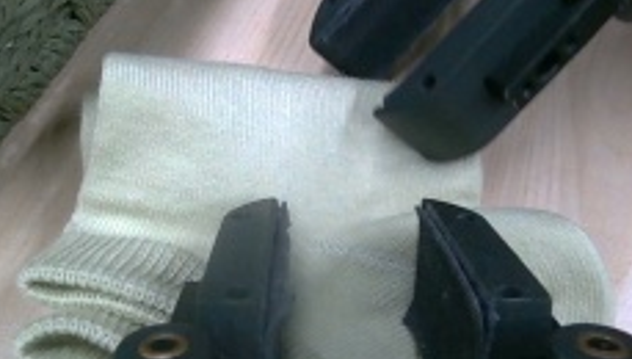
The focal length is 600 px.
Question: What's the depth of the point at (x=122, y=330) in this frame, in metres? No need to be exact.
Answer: ~0.08 m

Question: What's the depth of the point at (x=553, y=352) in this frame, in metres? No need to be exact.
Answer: ~0.07 m

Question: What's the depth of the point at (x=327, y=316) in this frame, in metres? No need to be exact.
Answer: ~0.09 m

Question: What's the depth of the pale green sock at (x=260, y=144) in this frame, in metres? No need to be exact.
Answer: ~0.10 m

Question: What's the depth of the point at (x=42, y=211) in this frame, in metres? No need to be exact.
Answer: ~0.12 m

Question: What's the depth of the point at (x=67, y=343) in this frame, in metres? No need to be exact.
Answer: ~0.09 m

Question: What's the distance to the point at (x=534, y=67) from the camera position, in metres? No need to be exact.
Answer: ~0.09 m

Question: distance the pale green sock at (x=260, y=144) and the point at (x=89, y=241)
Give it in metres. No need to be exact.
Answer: ~0.03 m

